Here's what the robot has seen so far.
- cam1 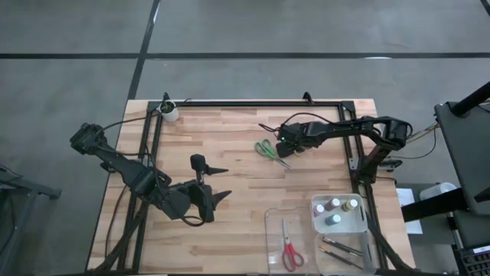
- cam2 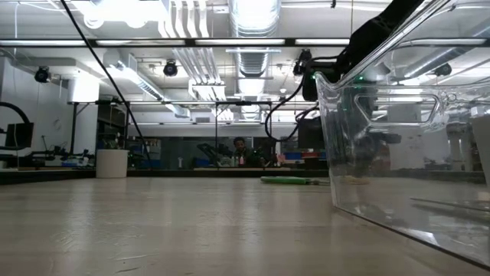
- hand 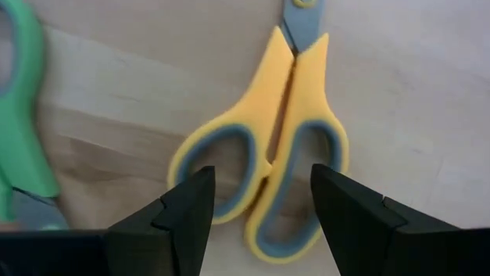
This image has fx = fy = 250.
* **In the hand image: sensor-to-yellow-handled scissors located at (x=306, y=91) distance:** 11.1cm
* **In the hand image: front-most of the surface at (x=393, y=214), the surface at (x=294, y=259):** The surface at (x=393, y=214)
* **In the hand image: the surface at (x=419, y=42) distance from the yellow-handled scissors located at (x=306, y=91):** 6.0cm
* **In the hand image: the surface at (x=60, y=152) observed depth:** 11.5cm
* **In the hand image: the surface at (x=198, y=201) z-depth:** 8.0cm
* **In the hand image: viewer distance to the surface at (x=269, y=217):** 11.9cm
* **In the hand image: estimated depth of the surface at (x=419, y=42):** 11.7cm
